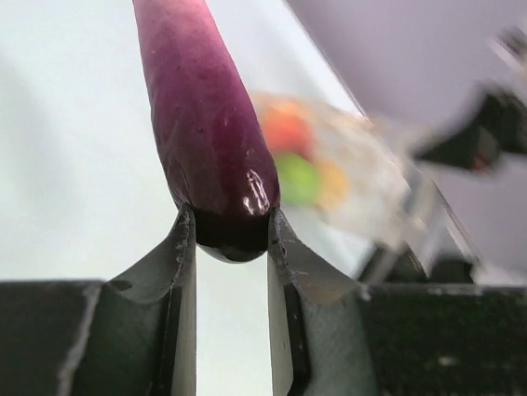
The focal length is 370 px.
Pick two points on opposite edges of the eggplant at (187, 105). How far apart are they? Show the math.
True size ~ 4.1 cm
Edges: (151, 119), (242, 84)
Size in the image = sqrt((242 - 151)**2 + (119 - 84)**2) = 97 px
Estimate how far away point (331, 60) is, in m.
0.829
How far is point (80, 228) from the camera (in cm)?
40.3
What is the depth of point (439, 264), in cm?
56.4
